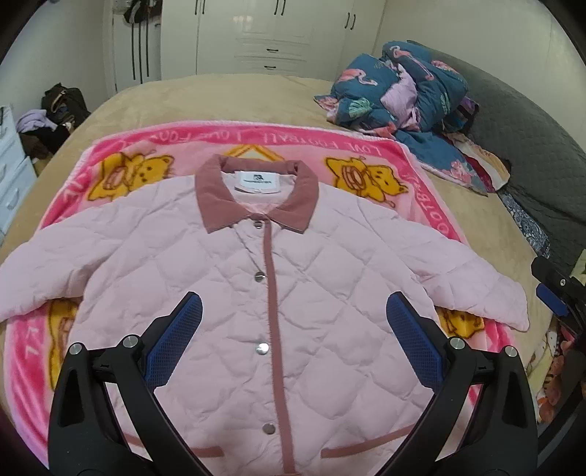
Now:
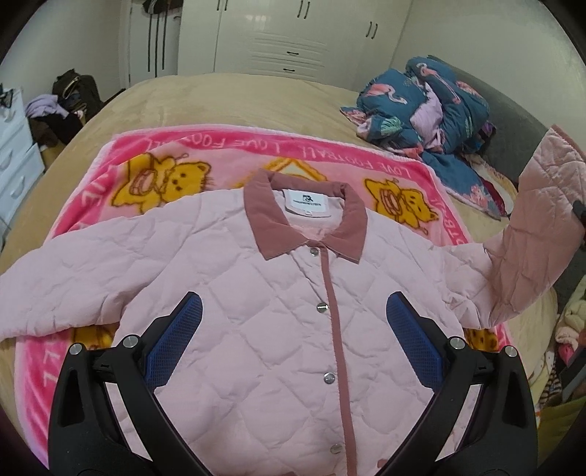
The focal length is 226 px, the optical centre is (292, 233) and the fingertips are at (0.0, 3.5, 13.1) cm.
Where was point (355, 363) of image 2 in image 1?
[292, 334]
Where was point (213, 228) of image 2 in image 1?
[165, 209]
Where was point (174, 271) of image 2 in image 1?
[128, 247]
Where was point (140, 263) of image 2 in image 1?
[102, 242]
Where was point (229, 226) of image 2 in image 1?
[179, 206]
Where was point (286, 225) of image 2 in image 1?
[231, 201]
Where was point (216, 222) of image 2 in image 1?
[168, 203]
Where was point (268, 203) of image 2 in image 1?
[216, 183]
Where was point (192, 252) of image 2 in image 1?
[145, 230]
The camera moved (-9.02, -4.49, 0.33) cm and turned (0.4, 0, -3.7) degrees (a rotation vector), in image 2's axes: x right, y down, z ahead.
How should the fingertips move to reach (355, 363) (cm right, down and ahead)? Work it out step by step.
Match in image 1: (292, 334)
Lens distortion: too large to triangulate
Estimated depth ≈ 25.2 cm
Right of the camera ≈ 8.2 cm
Down from the camera ≈ 17.1 cm
Offset = (right, down, depth) − fingertips = (8.2, 17.1, 25.2) − (0.0, 3.5, 13.1) = (8.2, 13.6, 12.1) cm
Between the fingers? no
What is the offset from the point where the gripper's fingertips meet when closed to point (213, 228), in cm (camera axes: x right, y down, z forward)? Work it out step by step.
Match in image 1: (165, 209)
Lens distortion: too large to triangulate
Estimated depth ≈ 33.6 cm
Right of the camera ≈ -12.3 cm
Down from the camera ≈ -0.7 cm
Offset = (right, down, depth) − fingertips = (-12.3, -0.7, 33.6) − (0.0, 3.5, 13.1) = (-12.3, -4.2, 20.5) cm
Between the fingers? no
